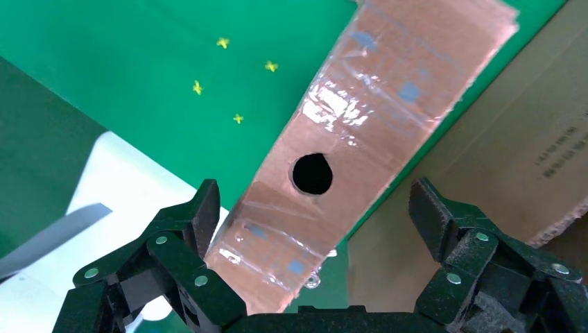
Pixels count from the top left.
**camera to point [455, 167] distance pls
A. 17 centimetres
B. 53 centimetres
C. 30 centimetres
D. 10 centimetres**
C

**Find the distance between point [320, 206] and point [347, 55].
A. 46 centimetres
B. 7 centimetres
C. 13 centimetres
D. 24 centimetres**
B

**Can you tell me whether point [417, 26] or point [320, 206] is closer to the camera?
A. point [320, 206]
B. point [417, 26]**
B

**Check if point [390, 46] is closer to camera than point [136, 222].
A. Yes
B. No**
A

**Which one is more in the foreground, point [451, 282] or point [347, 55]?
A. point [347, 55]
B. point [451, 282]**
B

